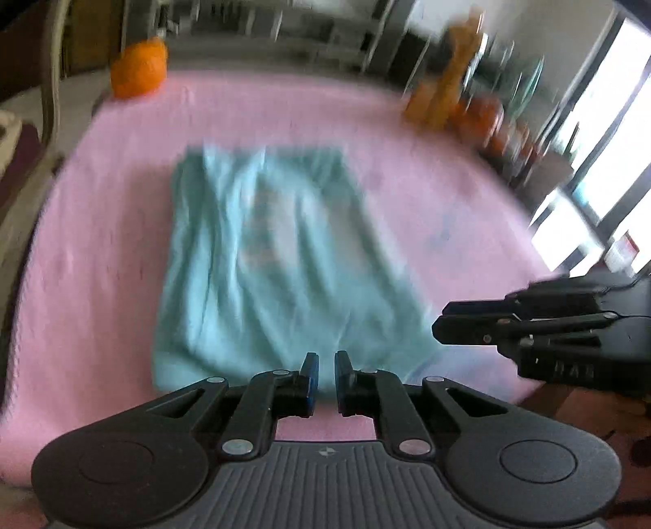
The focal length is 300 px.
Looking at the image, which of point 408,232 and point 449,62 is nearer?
point 408,232

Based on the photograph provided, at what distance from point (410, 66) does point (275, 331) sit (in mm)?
2436

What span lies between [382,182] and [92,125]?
1.462 feet

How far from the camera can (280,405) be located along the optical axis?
0.093 meters

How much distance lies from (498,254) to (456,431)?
1.310 feet

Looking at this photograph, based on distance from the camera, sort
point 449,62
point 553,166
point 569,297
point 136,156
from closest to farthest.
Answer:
point 569,297 → point 136,156 → point 449,62 → point 553,166

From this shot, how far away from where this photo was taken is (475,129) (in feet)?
1.685

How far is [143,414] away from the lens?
64 mm

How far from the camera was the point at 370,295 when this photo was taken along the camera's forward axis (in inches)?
10.07

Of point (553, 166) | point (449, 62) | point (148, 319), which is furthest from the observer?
point (553, 166)

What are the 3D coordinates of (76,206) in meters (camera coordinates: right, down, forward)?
(-0.251, -0.081, 0.216)

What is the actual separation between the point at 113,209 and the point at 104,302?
107 millimetres

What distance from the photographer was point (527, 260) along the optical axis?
423 mm

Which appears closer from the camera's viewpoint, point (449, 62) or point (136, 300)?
point (136, 300)

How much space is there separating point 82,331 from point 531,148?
0.890m

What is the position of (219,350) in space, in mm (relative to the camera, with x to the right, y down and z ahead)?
(-69, 40, 182)

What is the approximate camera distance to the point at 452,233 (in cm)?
37.6

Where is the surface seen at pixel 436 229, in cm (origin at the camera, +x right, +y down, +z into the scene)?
(13.9, -7.4, 36.8)

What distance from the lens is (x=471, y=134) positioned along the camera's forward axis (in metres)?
0.515

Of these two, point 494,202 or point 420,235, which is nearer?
point 420,235

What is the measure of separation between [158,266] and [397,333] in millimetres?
199

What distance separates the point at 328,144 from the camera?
0.422 meters

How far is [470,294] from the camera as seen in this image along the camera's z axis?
0.310 meters
